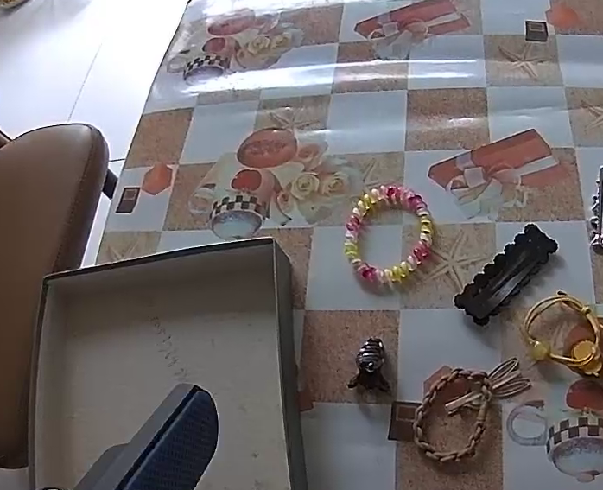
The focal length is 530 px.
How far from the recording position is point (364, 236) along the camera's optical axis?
1.259 feet

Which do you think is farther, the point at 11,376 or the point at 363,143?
the point at 11,376

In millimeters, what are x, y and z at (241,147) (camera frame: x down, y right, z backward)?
(-82, -53, -452)

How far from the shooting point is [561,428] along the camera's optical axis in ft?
0.94

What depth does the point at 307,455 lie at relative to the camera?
12.95 inches

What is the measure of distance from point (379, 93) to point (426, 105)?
43 mm

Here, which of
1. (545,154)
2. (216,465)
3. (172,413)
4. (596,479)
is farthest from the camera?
(545,154)

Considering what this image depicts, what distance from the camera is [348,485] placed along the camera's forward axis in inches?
12.32

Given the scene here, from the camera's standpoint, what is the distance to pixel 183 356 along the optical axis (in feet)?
1.24

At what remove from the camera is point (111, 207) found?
466 millimetres

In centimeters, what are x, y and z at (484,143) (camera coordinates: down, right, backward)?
(-7.9, 13.9, -38.8)

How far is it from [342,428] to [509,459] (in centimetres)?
10.7

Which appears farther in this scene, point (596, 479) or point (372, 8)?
point (372, 8)

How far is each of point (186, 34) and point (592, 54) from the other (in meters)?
0.41

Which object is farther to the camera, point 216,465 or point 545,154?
point 545,154

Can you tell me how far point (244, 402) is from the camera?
351 mm

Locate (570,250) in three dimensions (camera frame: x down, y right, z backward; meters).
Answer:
(0.004, 0.183, -0.333)

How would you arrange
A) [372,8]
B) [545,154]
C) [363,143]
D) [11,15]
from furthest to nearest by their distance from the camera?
1. [11,15]
2. [372,8]
3. [363,143]
4. [545,154]

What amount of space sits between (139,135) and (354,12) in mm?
238

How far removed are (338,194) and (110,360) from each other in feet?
0.73

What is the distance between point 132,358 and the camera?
38.9 cm

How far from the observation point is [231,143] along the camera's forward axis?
1.499 feet

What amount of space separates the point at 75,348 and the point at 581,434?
0.38 meters
